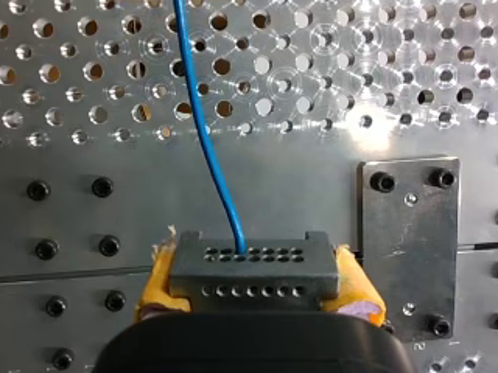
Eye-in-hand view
Operator: With the gripper opened to 9 cm, will the screwed plate fit between the fingers? True or false?
Robot: True.
Operator: Which one is less deep in the scene, the perforated table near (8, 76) or the connector?
Robot: The connector.
Operator: What's the overall length of the screwed plate? [cm]
Robot: 10 cm.
